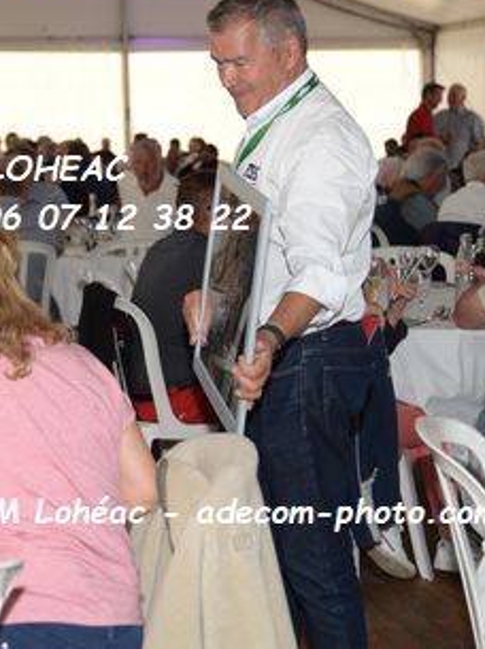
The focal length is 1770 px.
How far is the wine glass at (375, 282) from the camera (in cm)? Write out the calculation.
Opposite edges: (375, 261), (376, 310)
Physical span ~ 17.3 cm
Apparent span = sqrt((376 - 375)**2 + (310 - 261)**2) = 49 px
Distance from the camera = focal length * physical span / apparent span = 1770 * 17.3 / 49 = 624.9 cm
